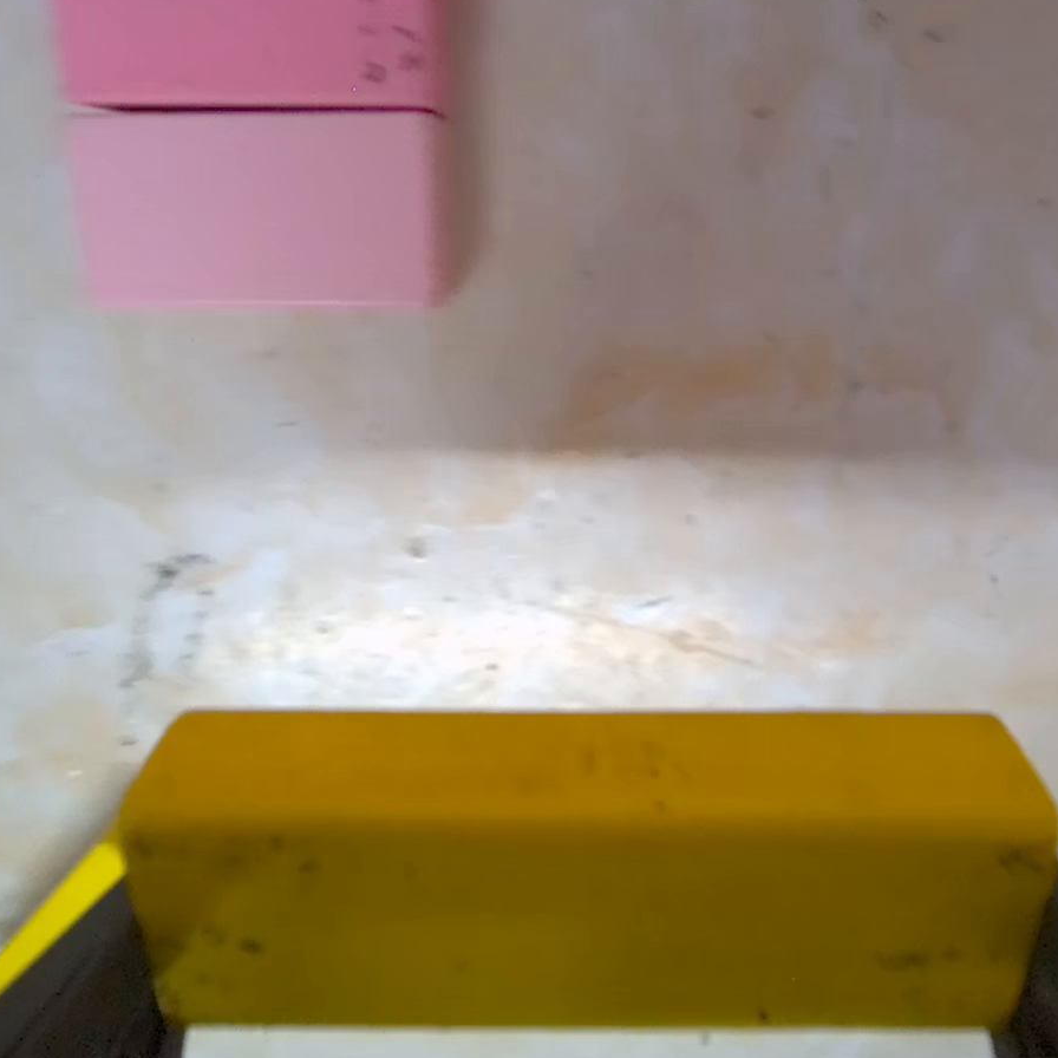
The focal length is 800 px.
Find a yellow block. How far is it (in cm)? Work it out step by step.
Position in the image: (378, 869)
Endpoints: (127, 869), (1054, 871)
Size in pixels = sqrt((1054 - 127)**2 + (871 - 869)**2) = 927 px
True size ~ 9.0 cm
Depth = focal length * true size / size in pixels = 800 * 9.0 / 927 = 7.8 cm
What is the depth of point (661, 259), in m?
0.144
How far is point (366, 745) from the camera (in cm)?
8.3
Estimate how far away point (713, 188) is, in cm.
14.1
